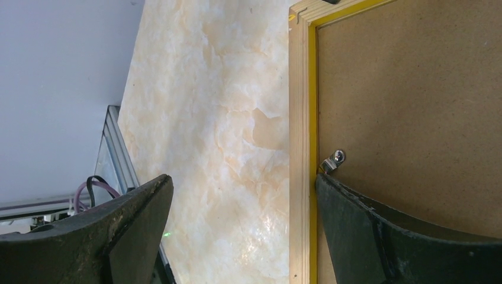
Q: What's the camera's distance to the plain brown backing board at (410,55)? Don't use digits.
A: twelve centimetres
Q: How far do I shift left or right to line up with the plain brown backing board? Don't use digits.
A: eight centimetres to the right
Q: Relative to where the hand is now, is the small metal clip at (331,163) left or right?
A: right
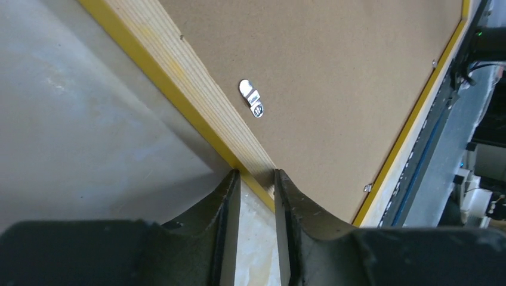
Q: What's the camera's distance to the small metal clip at (250,93)? Don't use digits.
A: fourteen centimetres
Q: How far do I shift left or right to line up with the plain brown backing board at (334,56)? Don't use digits.
A: six centimetres to the right
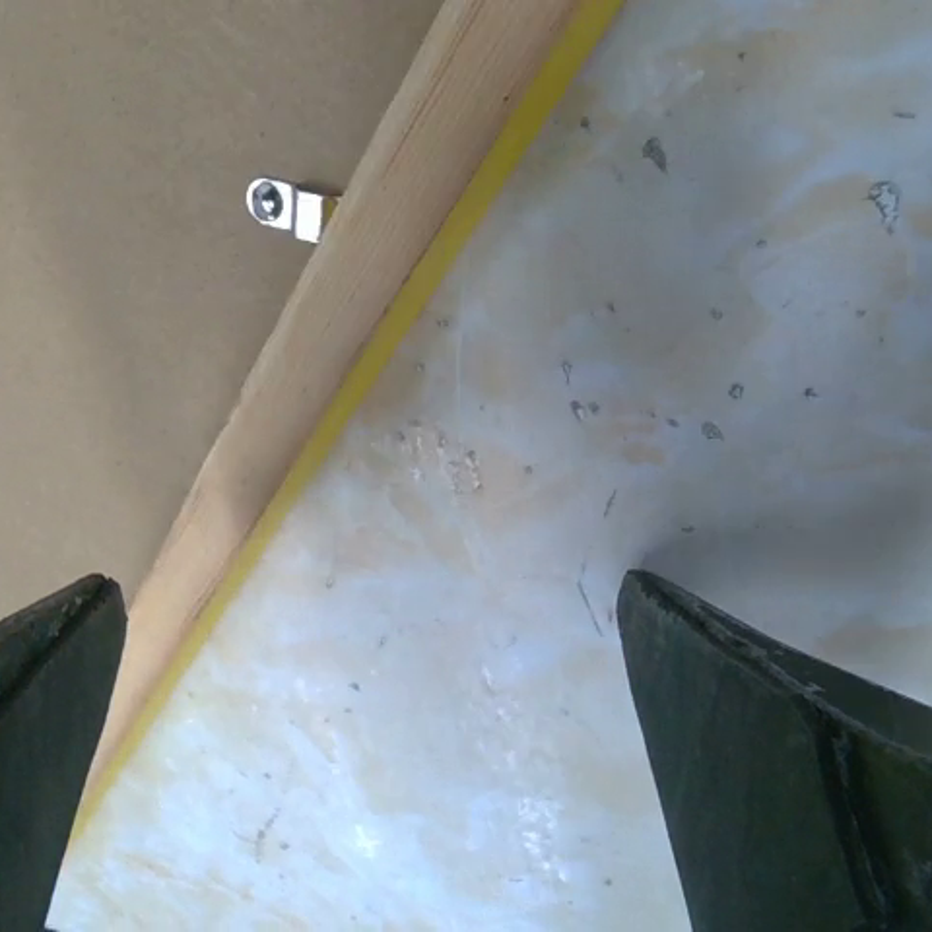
Q: What's the camera's distance to the small metal clip? Don't use digits.
A: fifteen centimetres
